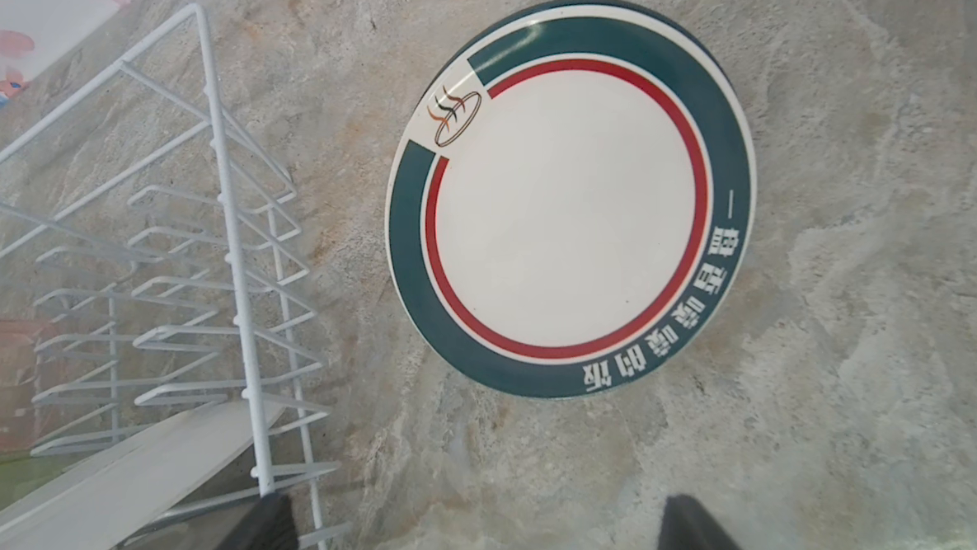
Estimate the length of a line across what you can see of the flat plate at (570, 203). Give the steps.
Actual size: about 17.8 cm
Edge pixels: (388, 182), (752, 215)
Apparent size = sqrt((752 - 388)^2 + (215 - 182)^2) = 365 px
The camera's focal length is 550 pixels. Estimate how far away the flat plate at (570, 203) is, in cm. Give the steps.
Distance from the camera = focal length * actual size / apparent size = 550 * 17.8 / 365 = 26.8 cm
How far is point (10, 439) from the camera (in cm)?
36.7
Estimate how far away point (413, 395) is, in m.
0.30
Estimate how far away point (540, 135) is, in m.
0.29
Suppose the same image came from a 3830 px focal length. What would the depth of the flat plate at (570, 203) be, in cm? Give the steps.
Distance from the camera = focal length * actual size / apparent size = 3830 * 17.8 / 365 = 186.8 cm
